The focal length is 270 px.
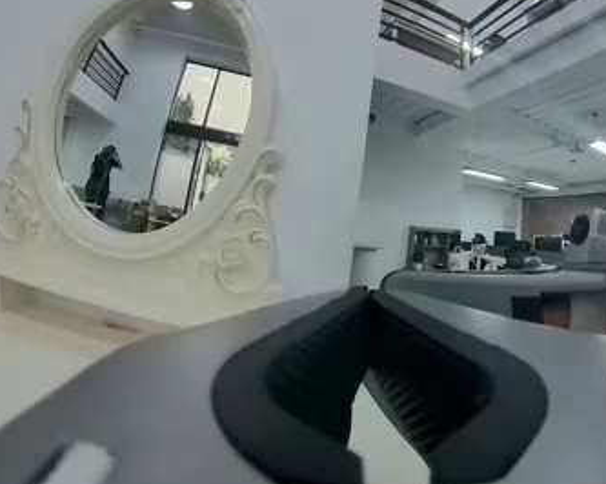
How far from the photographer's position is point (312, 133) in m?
0.620

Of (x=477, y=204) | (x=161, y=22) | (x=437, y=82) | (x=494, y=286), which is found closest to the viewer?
(x=494, y=286)

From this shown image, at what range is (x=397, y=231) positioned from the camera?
3806 millimetres

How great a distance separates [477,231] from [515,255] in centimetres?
83.1

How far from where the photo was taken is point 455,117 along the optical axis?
9.127ft

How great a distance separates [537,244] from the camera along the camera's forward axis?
3.899 metres

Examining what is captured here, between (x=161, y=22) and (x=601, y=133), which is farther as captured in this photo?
(x=601, y=133)

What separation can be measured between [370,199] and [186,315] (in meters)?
3.355

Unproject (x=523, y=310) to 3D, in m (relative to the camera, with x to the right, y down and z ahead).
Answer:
(0.086, 0.034, 0.093)

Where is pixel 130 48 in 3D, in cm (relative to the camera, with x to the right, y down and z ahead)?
(-45.0, -42.4, 52.7)

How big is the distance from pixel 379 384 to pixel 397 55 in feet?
9.391

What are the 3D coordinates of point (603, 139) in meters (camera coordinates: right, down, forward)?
(4.370, -1.195, 2.330)

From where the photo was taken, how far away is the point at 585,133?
2.432 m

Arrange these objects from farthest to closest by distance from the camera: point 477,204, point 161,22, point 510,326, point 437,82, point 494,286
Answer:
point 477,204 → point 437,82 → point 161,22 → point 494,286 → point 510,326

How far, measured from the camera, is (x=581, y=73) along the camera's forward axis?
1.262 meters

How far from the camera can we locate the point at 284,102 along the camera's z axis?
1.948 feet

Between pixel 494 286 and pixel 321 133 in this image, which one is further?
pixel 321 133

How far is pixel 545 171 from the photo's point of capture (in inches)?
151.44

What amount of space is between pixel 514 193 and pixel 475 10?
11.463 feet

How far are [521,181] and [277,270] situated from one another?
16.733 ft

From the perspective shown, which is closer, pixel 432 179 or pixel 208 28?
pixel 208 28

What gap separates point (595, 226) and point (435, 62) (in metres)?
3.094

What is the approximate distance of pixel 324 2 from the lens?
0.572 metres
